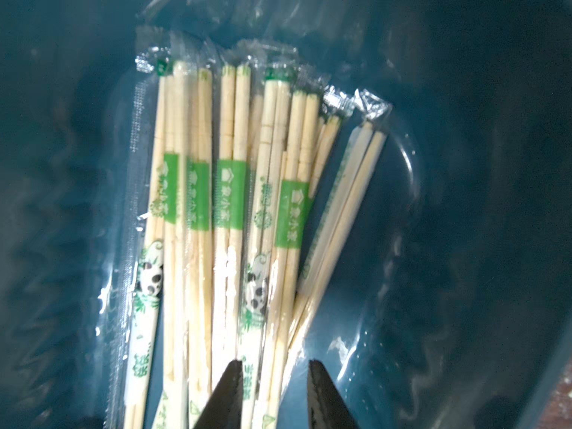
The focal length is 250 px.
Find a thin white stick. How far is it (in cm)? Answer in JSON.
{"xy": [312, 300], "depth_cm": 12.1}
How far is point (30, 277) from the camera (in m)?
0.10
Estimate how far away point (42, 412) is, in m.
0.12
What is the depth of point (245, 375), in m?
0.12
